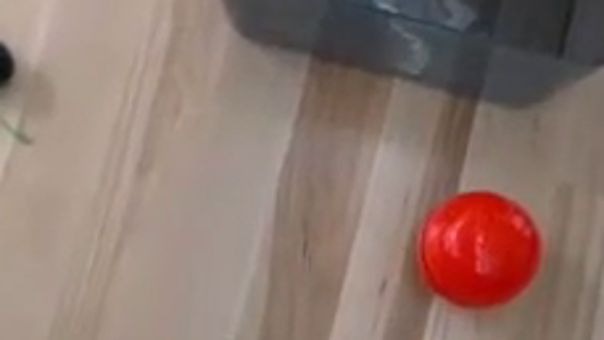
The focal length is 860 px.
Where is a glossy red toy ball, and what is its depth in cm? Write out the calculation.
Position in the image: (481, 241)
Edge pixels: (420, 250), (539, 250)
Size in pixels = 539 - 420 = 119 px
Physical size ≈ 5.3 cm
Distance from the camera = focal length × physical size / size in pixels = 860 × 5.3 / 119 = 38.3 cm
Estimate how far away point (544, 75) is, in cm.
37.8
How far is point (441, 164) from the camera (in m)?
0.432
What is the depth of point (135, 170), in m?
0.430
